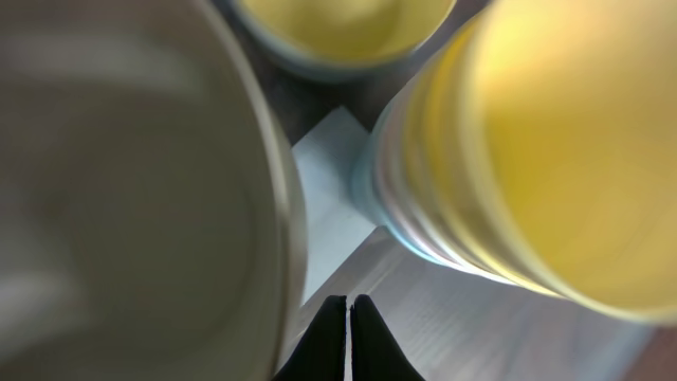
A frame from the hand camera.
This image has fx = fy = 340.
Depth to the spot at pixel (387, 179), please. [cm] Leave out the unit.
11
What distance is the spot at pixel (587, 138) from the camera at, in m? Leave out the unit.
0.11
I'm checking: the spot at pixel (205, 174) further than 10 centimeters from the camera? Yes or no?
yes
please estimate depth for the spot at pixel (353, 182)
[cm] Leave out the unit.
21
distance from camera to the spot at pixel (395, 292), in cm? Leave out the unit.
22
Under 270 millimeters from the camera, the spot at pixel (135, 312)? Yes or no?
yes
